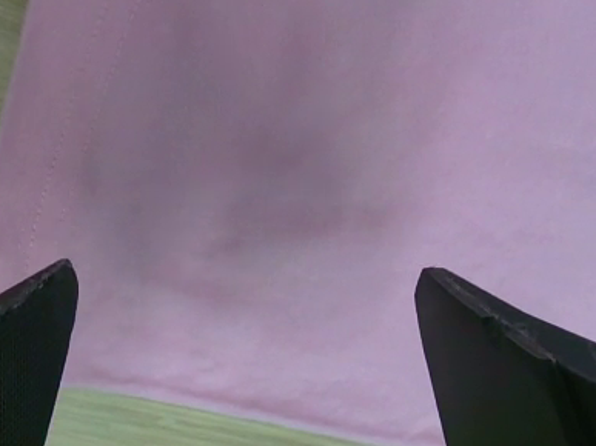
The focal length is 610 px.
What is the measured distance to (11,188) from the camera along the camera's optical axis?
15.6 centimetres

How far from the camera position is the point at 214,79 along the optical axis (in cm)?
15.7

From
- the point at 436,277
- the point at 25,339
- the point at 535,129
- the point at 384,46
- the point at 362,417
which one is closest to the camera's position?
the point at 25,339

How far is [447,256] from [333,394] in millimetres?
61

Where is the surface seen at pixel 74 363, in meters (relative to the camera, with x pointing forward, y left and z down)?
(0.181, 0.068, 0.043)

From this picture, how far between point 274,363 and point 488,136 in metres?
0.098

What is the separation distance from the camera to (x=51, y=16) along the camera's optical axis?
0.465ft

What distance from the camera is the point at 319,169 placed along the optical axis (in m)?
0.175

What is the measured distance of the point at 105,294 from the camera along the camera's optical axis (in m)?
0.174

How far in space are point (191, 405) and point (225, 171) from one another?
81 millimetres

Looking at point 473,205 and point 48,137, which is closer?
point 48,137

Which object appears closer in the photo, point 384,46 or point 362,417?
point 384,46

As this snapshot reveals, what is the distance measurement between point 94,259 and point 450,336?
0.325 ft

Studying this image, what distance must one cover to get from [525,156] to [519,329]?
0.320ft

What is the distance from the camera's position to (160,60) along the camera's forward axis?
0.152 m

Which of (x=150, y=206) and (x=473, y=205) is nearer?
(x=150, y=206)

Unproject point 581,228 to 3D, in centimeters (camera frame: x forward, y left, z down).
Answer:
(20.5, -9.4, 0.2)

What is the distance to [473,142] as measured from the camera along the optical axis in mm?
183

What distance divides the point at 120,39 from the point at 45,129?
0.031 meters

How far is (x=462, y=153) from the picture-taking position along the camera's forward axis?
18.3 cm

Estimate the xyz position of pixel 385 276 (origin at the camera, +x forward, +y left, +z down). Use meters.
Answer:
(0.194, -0.028, 0.017)

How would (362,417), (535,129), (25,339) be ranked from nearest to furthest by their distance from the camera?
1. (25,339)
2. (535,129)
3. (362,417)

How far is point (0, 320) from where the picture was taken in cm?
10.4
